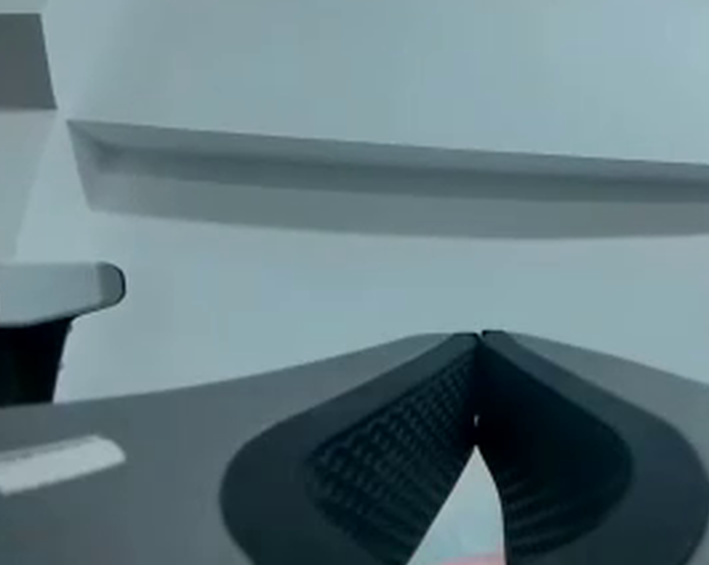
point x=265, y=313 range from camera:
89.4 cm
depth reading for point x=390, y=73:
76.4 cm
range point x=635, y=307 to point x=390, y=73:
80.7 cm
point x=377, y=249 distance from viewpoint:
89.4 cm
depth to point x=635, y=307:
84.7 cm
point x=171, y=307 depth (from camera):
90.5 cm
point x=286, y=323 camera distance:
88.8 cm
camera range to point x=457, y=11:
77.5 cm
